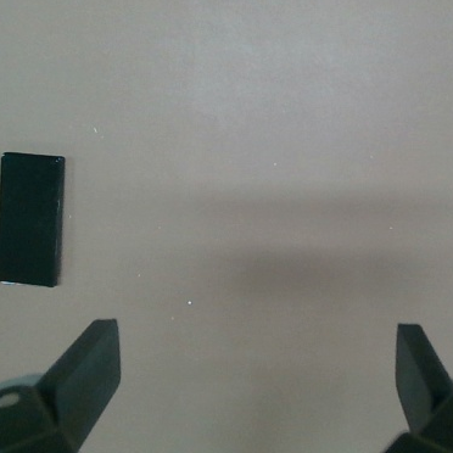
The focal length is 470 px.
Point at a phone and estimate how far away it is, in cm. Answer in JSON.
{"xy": [32, 221], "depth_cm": 55.3}
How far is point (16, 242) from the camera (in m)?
0.56
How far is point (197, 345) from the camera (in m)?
0.57
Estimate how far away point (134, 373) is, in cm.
57.9
